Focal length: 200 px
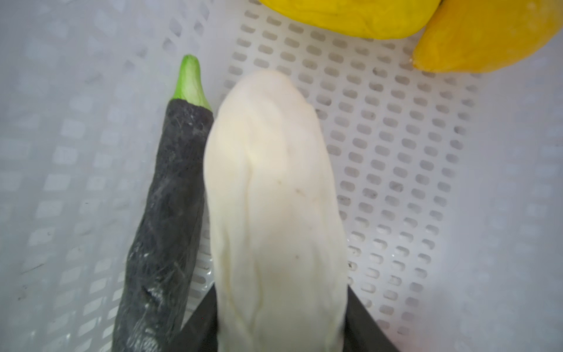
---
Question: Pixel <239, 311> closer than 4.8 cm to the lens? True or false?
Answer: False

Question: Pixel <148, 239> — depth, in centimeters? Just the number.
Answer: 10.4

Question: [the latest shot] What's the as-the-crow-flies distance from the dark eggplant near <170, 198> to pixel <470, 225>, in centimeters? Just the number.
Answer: 18.7

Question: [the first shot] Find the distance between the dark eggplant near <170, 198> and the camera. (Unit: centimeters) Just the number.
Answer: 10.6

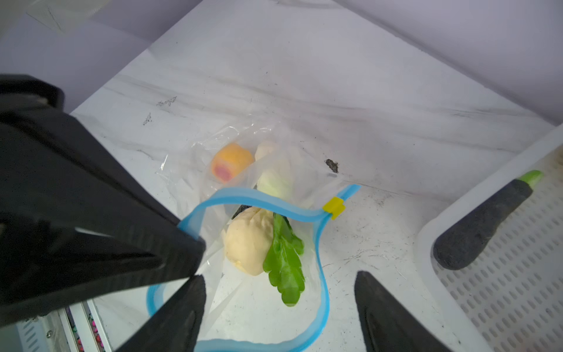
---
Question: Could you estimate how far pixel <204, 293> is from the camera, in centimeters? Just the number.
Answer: 9.6

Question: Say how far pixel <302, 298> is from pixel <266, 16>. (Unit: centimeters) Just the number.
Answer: 53.7

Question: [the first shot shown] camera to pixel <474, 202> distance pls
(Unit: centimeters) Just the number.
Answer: 13.0

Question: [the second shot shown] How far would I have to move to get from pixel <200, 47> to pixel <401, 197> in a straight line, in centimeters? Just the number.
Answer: 50.8

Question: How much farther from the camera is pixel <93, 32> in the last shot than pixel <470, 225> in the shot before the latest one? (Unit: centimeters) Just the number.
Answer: 31.9

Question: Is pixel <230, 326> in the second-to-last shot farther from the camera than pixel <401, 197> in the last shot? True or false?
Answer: False

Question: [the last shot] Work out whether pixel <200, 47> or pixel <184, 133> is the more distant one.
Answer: pixel <200, 47>

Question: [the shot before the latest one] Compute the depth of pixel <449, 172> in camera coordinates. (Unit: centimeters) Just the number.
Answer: 13.6

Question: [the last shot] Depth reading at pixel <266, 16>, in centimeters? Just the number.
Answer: 45.6

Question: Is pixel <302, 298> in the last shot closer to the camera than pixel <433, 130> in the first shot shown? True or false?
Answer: False

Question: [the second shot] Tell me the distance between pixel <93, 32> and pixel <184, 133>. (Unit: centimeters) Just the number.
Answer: 32.8

